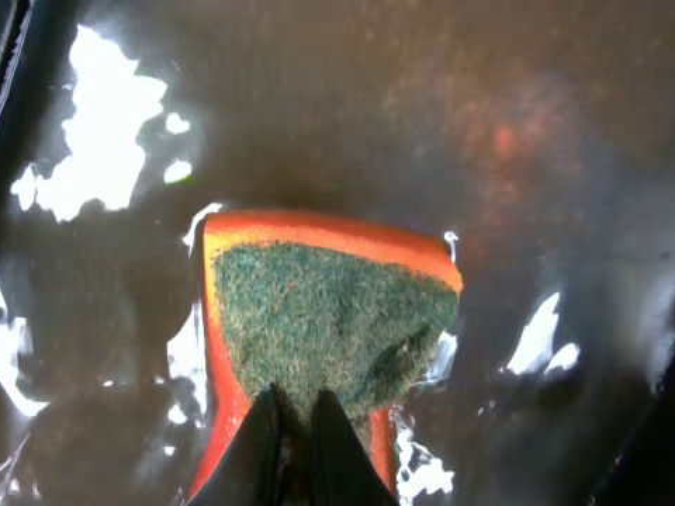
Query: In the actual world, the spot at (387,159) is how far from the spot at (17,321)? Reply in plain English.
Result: About 9.6 centimetres apart.
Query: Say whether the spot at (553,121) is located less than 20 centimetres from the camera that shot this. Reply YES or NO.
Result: YES
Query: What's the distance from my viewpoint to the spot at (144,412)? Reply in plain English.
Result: Approximately 11.0 centimetres.
